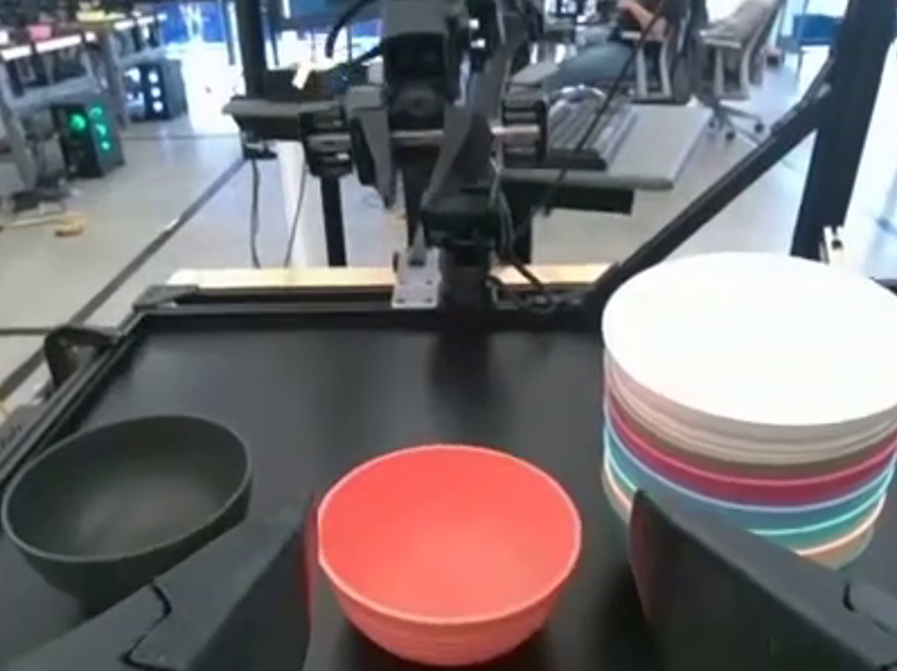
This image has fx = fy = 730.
**What depth would a depth sensor at the camera report for the red round plastic bowl at pixel (447, 525)?
[A] 18.8 in
[B] 50.9 in
[C] 83.8 in
[D] 31.0 in**
A

